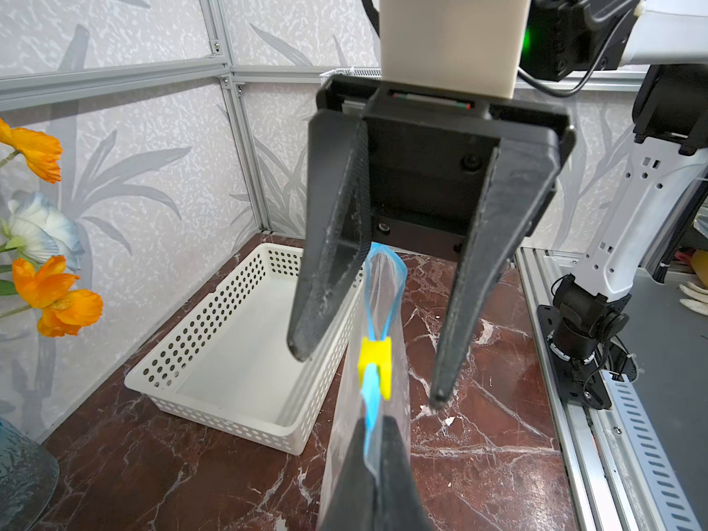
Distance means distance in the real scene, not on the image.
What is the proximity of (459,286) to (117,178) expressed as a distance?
2.159 ft

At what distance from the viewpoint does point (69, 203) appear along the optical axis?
0.489m

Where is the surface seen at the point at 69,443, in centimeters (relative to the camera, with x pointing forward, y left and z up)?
(45.0, 39.5, -23.3)

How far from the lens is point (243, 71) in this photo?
704 mm

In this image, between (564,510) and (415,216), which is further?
(564,510)

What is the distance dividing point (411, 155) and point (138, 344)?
66.4cm

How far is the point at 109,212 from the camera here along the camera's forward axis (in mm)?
545

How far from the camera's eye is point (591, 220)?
0.664m

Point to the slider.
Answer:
(376, 367)

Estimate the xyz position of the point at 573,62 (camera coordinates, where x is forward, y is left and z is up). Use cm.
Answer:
(16.1, -12.7, 11.0)

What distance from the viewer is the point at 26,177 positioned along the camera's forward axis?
17.30 inches

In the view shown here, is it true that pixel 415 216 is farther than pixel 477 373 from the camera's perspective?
No

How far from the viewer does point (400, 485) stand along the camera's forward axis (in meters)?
0.067

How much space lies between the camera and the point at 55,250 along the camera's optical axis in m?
0.365

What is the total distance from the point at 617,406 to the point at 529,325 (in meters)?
0.170

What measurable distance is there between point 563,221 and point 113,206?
0.936m

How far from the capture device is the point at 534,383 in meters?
0.462

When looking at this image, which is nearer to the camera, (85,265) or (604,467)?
(604,467)
